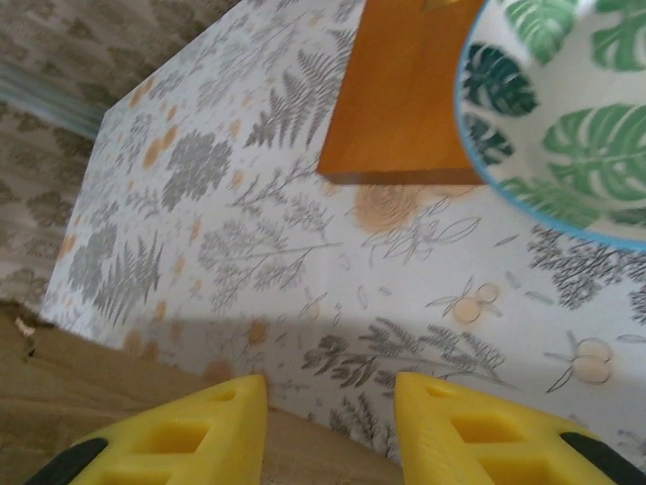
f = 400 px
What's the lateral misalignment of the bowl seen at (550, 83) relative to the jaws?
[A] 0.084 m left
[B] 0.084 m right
B
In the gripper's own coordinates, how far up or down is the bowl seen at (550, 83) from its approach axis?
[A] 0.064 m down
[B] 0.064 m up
B
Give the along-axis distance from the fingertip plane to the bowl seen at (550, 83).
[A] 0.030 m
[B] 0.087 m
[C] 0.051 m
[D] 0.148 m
B
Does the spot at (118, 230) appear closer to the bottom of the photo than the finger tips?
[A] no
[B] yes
A
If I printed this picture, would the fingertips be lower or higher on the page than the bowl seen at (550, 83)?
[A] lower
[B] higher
A
